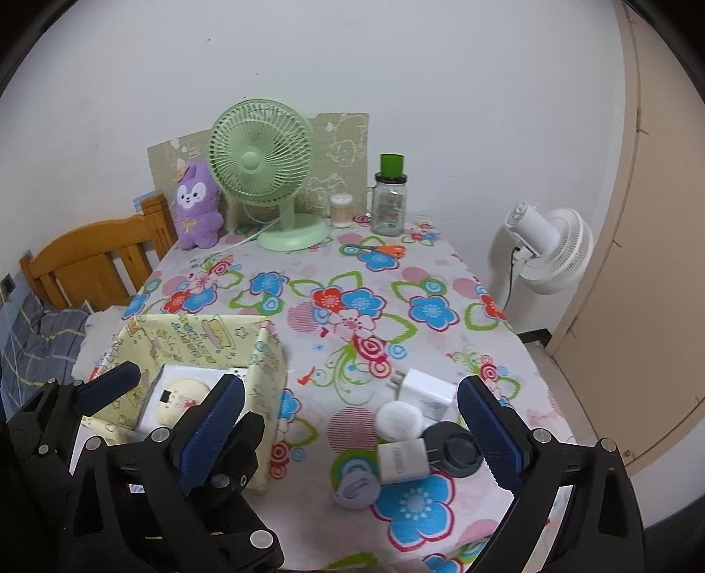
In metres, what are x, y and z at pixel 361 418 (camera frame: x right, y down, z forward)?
(0.013, 0.128, 0.280)

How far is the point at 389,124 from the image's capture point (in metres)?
0.568

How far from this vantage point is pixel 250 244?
0.596 m

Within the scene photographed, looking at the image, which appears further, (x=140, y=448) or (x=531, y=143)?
(x=531, y=143)

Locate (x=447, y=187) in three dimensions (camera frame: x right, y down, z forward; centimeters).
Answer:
(27.5, -32.7, 68.8)

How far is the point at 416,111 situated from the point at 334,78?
220mm

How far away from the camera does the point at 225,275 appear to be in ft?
1.639

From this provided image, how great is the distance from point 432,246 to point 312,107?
0.440 meters

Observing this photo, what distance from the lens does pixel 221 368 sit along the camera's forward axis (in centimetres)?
30.5

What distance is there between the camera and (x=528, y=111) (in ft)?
1.719

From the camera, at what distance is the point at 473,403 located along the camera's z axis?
0.308 feet

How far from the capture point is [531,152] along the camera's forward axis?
0.611 m

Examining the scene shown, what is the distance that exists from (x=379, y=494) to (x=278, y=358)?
0.177 m

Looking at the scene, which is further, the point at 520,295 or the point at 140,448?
the point at 520,295

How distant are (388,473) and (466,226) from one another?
0.764 m

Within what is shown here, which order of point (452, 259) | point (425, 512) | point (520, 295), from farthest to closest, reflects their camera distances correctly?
point (520, 295), point (452, 259), point (425, 512)

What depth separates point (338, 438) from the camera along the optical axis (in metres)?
0.261
